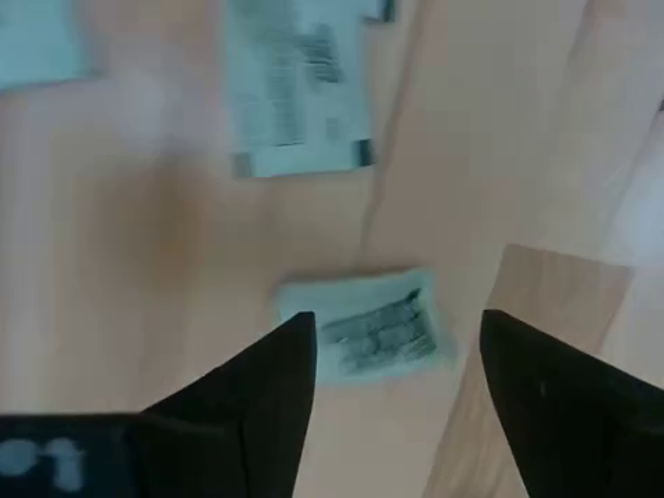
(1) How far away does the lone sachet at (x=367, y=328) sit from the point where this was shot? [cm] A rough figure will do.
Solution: 13
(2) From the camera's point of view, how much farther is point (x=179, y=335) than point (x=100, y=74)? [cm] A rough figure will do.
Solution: 2
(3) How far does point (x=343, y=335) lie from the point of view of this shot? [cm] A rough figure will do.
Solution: 13
